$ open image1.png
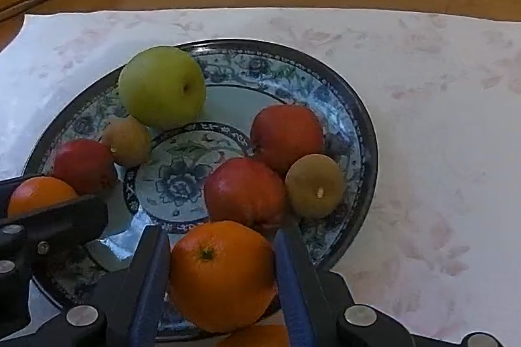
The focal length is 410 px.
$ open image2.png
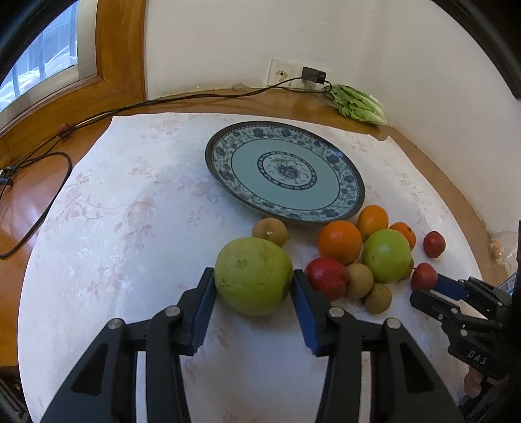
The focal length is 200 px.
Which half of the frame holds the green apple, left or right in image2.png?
right

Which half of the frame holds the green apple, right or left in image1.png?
left

